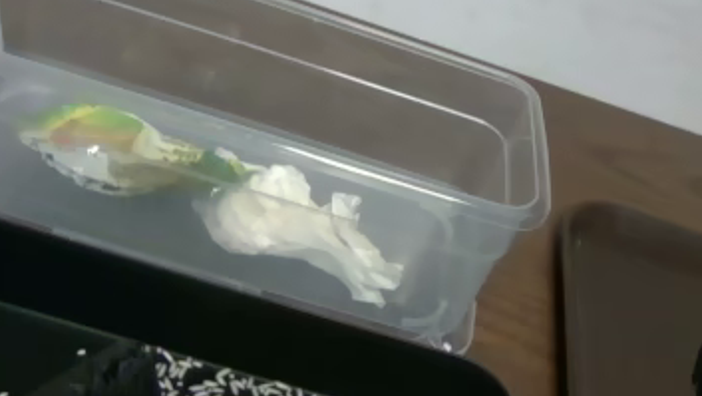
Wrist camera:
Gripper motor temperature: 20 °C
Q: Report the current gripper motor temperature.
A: 20 °C
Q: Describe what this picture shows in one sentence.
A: A clear plastic bin on a brown wood-grain surface holds a crumpled white tissue and a yellow-green wrapper, with part of a dark brown tray to its right.
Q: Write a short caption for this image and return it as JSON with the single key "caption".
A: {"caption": "Crumpled tissue and a colorful wrapper in a clear plastic bin"}
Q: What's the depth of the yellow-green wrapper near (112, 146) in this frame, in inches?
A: approx. 12 in
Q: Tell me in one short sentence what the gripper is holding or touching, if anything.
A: The gripper doesn't appear to be holding anything in view.
